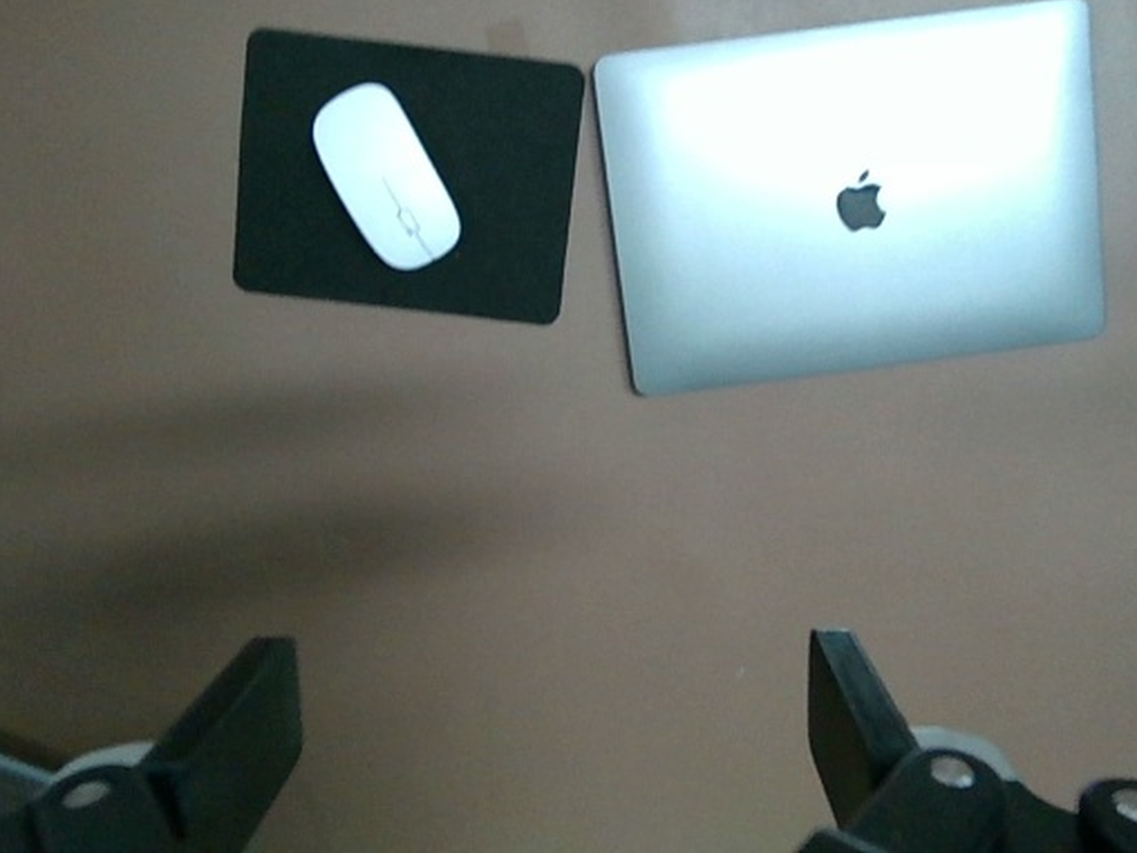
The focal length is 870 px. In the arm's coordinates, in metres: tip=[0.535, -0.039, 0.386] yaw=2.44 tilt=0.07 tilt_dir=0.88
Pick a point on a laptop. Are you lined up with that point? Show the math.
Laptop: pixel (847, 198)
Where the gripper would land: (597, 328)
Error right in the image ≈ 0.157 m
Error up in the image ≈ 0.079 m
Image right, in the arm's axes = (cos(yaw), sin(yaw)) = (cos(2.44), sin(2.44)) = (-0.764, 0.645)
Image up, in the arm's axes = (-sin(yaw), cos(yaw)) = (-0.645, -0.764)
Move = error right × image right + error up × image up = 0.157 × (-0.764, 0.645) + 0.079 × (-0.645, -0.764) = (-0.171, 0.041) m
Target = tip + move = (0.535, -0.039) + (-0.171, 0.041) = (0.364, 0.002) m
Length of the move = √((-0.171)² + 0.041²) = 0.176 m
Lined up (within 0.02 m)? 0.176 ≥ 0.02, so no
